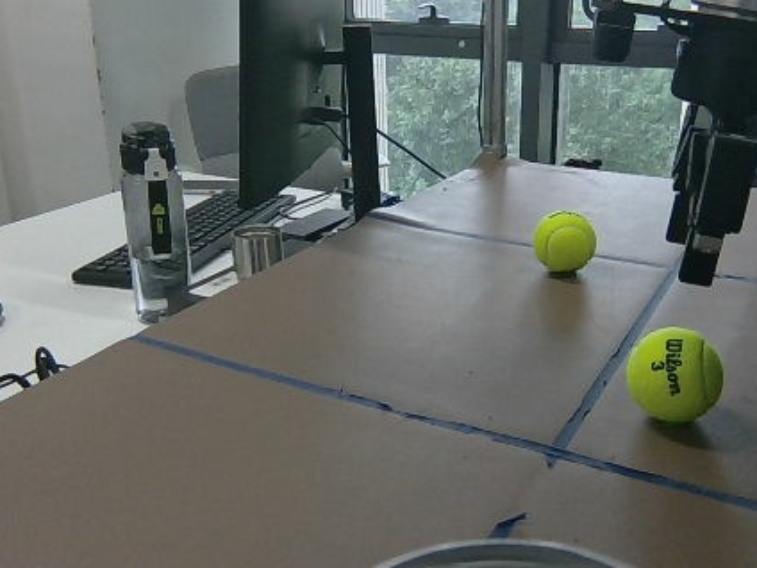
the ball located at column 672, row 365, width Best guess: 2.6in.
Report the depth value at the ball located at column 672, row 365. Around 23.0in.
